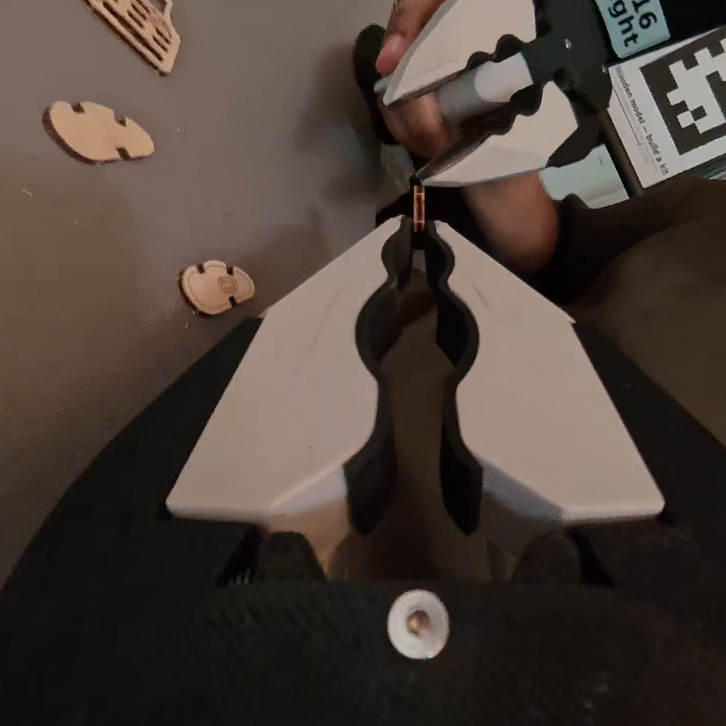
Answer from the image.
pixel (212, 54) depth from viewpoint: 18.7 cm.
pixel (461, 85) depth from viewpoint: 22.6 cm.
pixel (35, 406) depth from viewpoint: 11.3 cm.
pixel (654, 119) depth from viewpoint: 68.5 cm.
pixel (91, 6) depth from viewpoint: 14.1 cm.
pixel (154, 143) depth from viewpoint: 15.2 cm.
